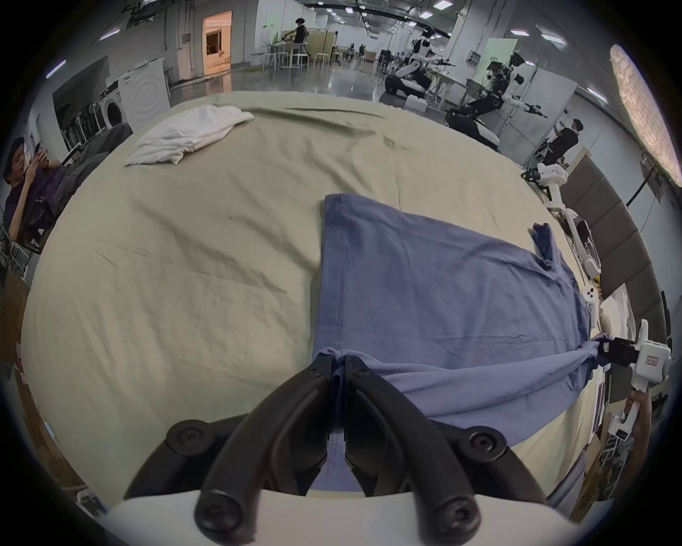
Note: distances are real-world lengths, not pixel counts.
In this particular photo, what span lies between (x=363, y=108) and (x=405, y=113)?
0.18m

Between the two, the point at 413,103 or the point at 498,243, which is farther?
the point at 413,103

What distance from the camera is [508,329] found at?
0.20 meters

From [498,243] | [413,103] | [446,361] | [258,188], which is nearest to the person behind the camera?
[446,361]

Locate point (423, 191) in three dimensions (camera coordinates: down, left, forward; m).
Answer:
(-0.133, -0.132, 0.290)

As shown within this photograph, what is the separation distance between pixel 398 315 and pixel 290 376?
113 millimetres

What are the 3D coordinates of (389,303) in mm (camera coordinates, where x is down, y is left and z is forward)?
(28, -47, 191)

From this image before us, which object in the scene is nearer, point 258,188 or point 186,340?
point 186,340

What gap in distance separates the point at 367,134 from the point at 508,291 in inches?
15.59

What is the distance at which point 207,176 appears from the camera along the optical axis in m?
0.23

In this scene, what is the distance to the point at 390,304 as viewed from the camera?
7.49 inches

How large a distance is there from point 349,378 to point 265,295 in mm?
120

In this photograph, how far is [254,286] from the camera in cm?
17.5

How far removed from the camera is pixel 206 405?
0.12 m

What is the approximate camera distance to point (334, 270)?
0.20 meters

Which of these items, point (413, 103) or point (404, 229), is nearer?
point (404, 229)

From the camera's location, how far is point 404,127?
437mm

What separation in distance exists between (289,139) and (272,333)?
1.087ft

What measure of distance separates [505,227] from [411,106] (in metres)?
3.10

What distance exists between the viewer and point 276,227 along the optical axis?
20.9cm

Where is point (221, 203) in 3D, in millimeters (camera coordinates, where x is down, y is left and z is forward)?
(-89, 151, 215)

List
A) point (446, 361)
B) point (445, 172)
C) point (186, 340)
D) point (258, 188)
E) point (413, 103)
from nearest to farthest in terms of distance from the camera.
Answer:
point (186, 340)
point (446, 361)
point (258, 188)
point (445, 172)
point (413, 103)

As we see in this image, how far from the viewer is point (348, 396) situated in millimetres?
82
